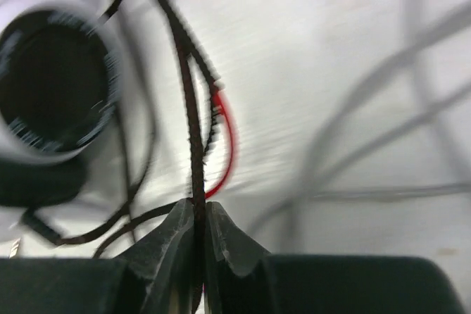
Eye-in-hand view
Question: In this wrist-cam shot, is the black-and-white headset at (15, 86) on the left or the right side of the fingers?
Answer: left

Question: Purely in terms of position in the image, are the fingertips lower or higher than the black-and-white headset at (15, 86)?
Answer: lower

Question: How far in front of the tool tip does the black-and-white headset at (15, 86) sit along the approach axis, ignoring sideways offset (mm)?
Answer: 21 mm

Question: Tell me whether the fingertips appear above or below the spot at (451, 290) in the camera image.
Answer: above

